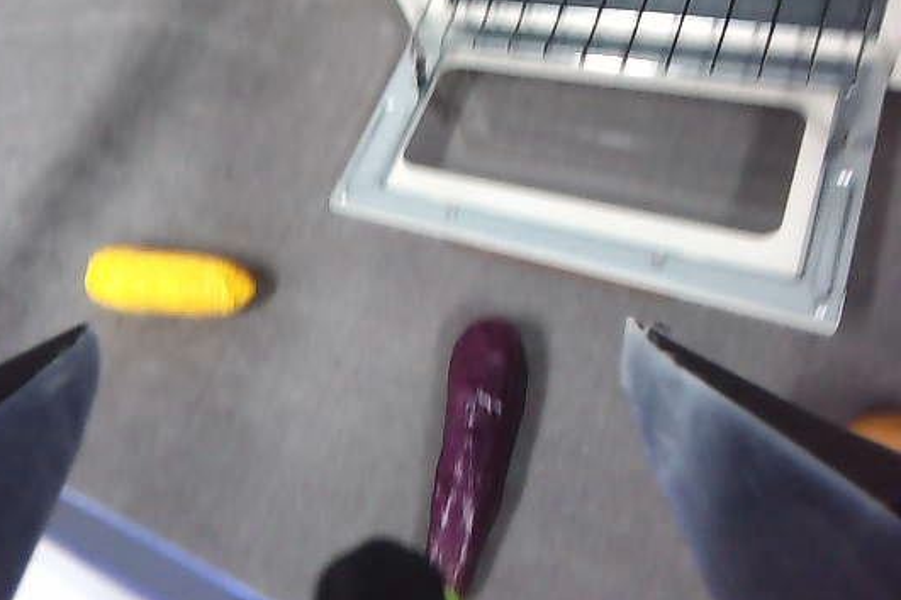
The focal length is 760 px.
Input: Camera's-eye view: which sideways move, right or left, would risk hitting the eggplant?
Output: Right.
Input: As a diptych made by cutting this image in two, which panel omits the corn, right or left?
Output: Right.
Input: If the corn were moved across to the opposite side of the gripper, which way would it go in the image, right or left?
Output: Right.
